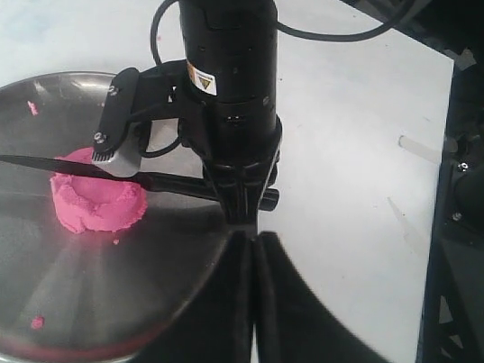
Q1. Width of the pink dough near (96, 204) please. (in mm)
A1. roughly 38mm

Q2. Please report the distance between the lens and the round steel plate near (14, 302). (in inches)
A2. roughly 12.4in

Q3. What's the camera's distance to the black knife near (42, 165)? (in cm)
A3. roughly 36.1cm

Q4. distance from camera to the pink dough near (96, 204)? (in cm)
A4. roughly 34.3cm

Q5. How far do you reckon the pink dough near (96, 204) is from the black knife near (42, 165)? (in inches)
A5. roughly 2.4in

